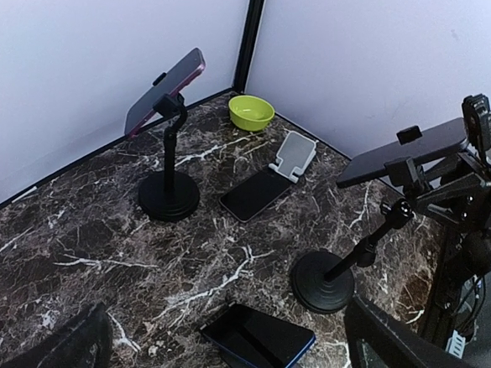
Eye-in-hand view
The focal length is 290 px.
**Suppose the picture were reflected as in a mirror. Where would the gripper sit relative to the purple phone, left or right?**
Left

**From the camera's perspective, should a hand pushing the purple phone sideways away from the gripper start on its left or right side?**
Right

